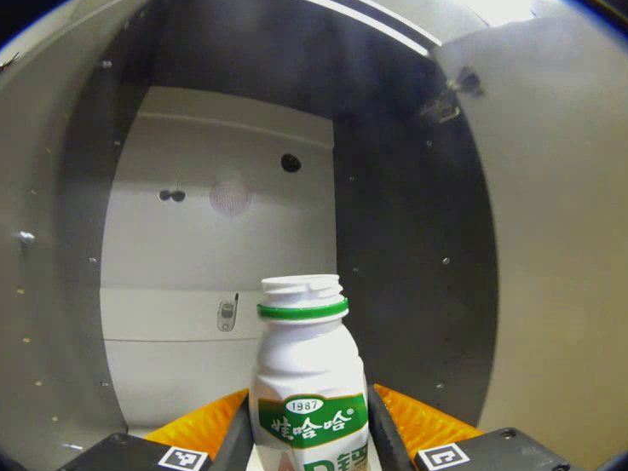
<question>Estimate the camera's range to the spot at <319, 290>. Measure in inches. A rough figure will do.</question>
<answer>4 inches.</answer>
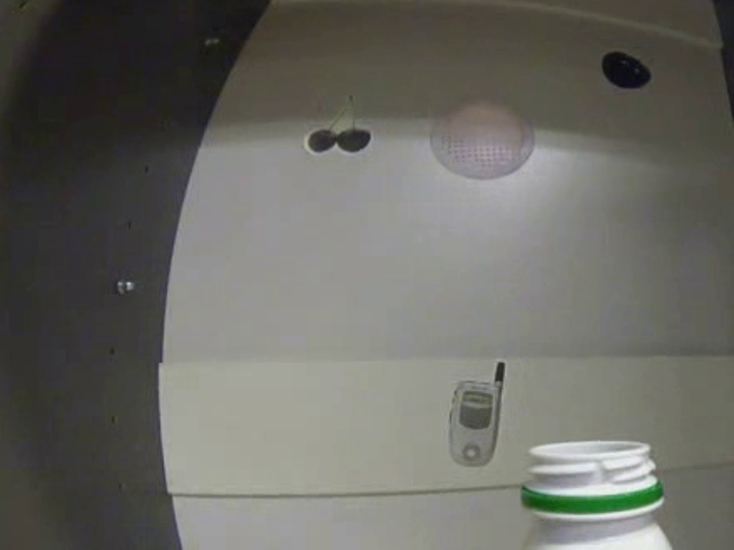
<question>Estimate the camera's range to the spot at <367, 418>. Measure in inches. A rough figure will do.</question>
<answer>10 inches.</answer>
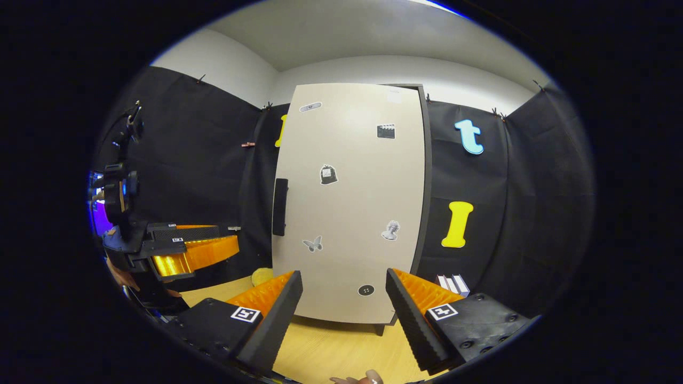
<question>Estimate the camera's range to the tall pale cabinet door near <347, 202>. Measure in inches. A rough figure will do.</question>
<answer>14 inches.</answer>
